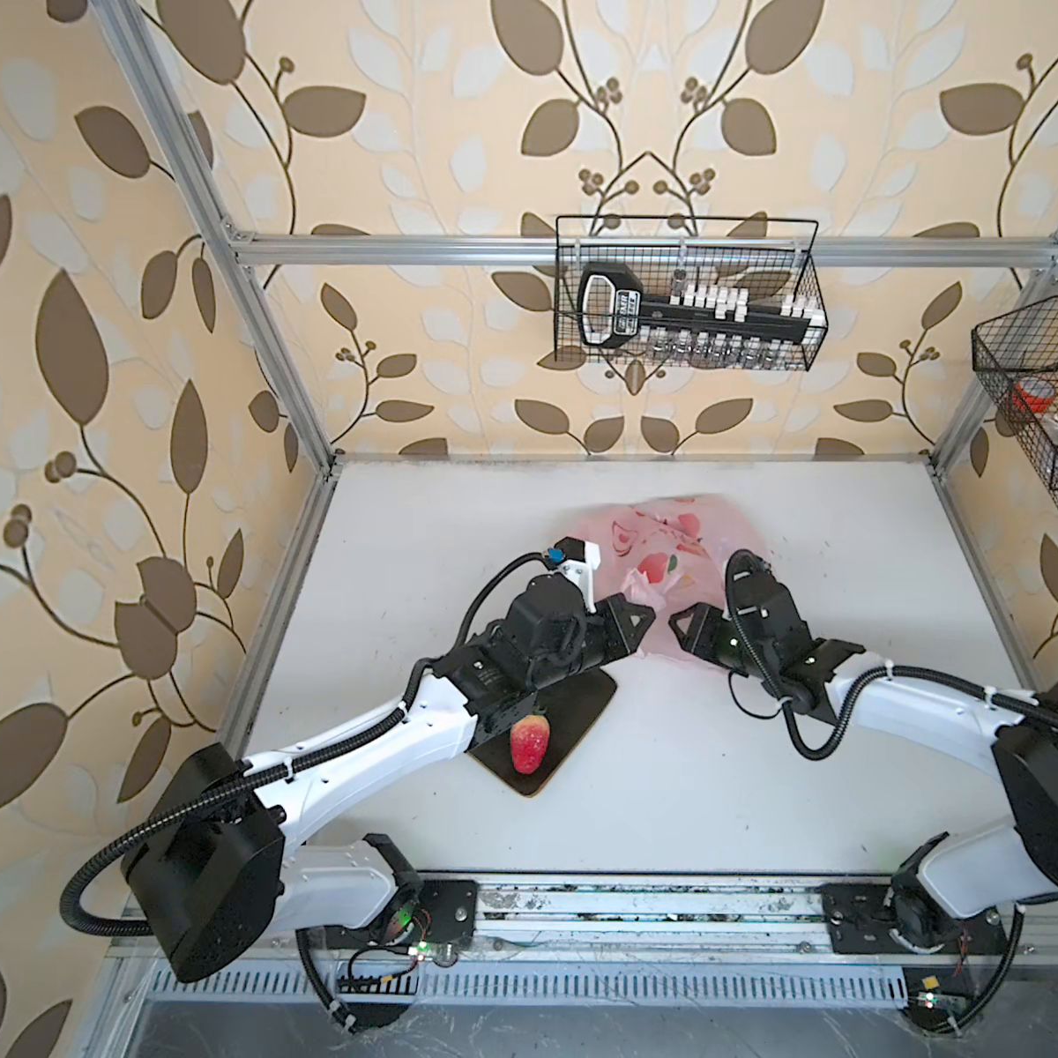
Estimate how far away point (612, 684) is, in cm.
92.1
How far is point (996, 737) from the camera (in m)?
0.474
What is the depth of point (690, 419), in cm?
120.2
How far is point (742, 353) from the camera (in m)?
0.900
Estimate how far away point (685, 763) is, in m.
0.871
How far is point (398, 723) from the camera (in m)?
0.522
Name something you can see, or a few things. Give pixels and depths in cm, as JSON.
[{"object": "black tool set in basket", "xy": [614, 309], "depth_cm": 86.0}, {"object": "red capped item in basket", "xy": [1035, 393], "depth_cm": 89.5}]
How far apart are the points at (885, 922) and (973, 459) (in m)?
0.818
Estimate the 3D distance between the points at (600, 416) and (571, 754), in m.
0.606
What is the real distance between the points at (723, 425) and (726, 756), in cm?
60.5
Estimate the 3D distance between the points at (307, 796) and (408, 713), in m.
0.102
